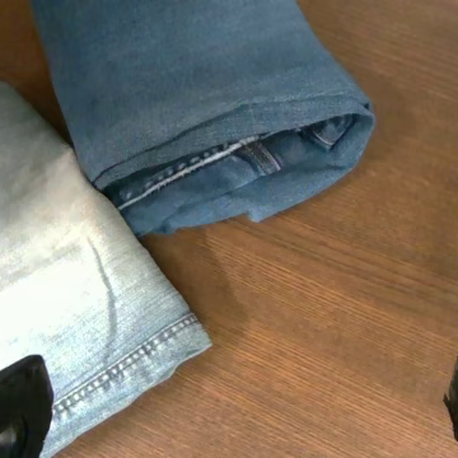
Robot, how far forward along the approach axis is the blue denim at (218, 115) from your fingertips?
187 millimeters
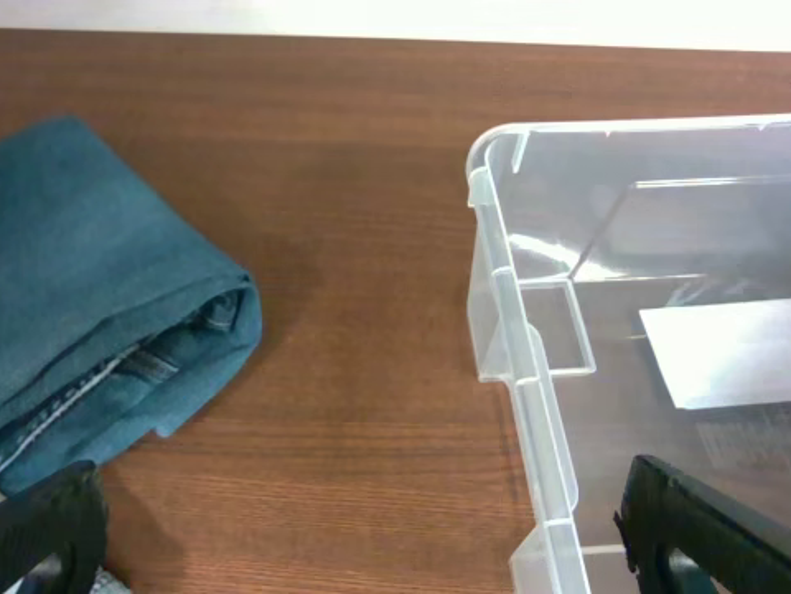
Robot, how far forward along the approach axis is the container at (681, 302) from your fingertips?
261 millimeters
